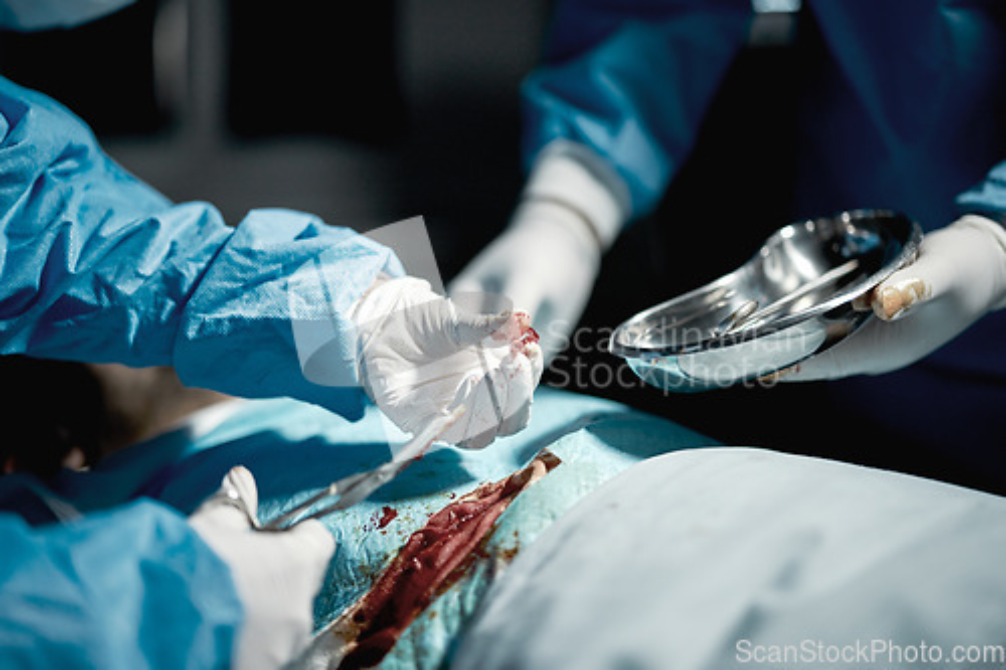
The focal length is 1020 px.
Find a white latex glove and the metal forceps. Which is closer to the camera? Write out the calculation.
White latex glove: at (552, 242), depth ≈ 86.3 cm
Metal forceps: at (363, 479), depth ≈ 55.3 cm
Comparison: 55.3 < 86.3
Answer: metal forceps
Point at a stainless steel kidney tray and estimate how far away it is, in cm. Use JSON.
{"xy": [771, 302], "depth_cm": 72.5}
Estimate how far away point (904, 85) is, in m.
0.820
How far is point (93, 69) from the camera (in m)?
0.994
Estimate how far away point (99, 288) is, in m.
0.640
